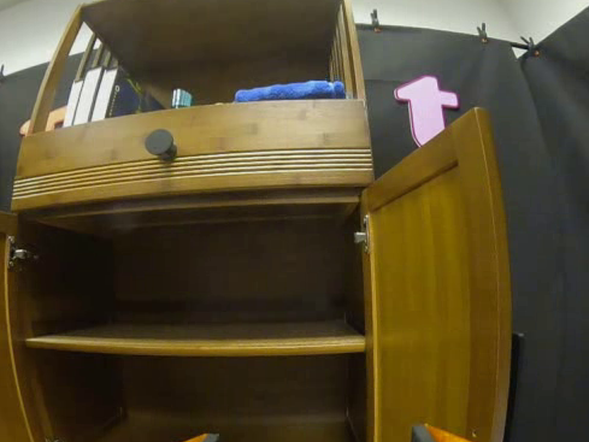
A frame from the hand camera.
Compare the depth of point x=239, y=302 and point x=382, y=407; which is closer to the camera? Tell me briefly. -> Point x=382, y=407, by the look of it.
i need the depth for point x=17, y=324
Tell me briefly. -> Point x=17, y=324 sits about 48.5 cm away.
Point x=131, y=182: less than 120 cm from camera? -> yes
